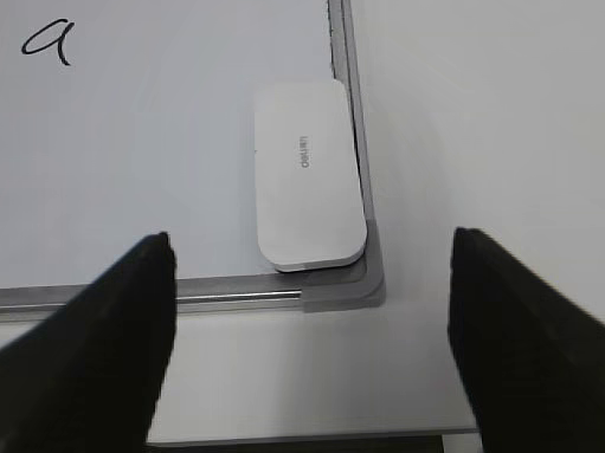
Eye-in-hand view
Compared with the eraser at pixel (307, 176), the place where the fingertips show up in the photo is lower.
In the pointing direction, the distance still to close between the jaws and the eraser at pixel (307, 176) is 225 millimetres.
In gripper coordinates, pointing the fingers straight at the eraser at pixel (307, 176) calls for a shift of 2 millimetres right and 94 millimetres down.
